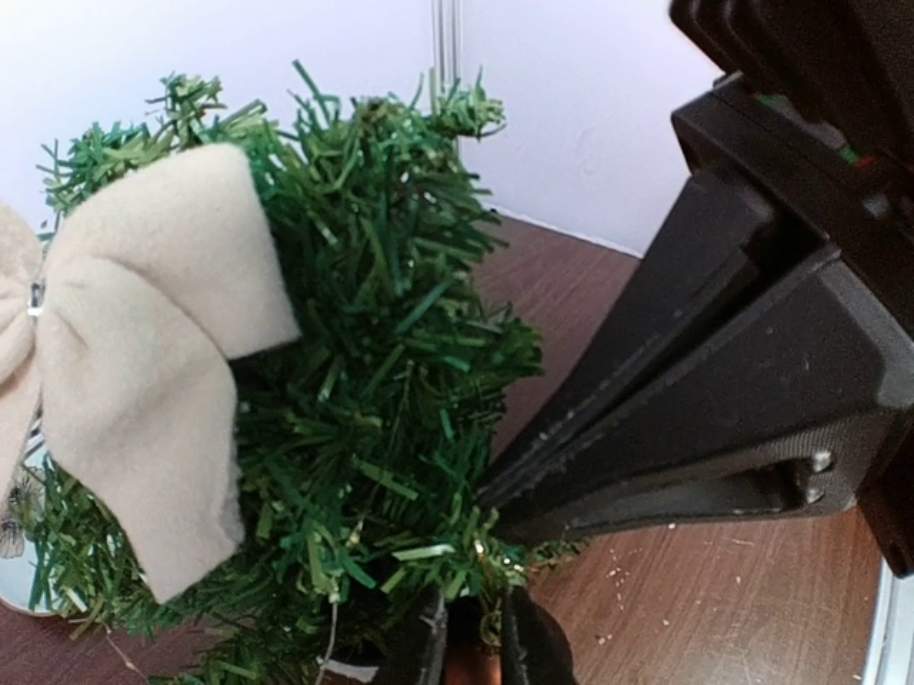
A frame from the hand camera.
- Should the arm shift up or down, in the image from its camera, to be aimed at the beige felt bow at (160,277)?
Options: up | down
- up
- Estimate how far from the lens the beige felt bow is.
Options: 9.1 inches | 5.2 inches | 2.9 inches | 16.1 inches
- 2.9 inches
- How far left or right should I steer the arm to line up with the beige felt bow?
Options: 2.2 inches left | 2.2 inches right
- 2.2 inches left
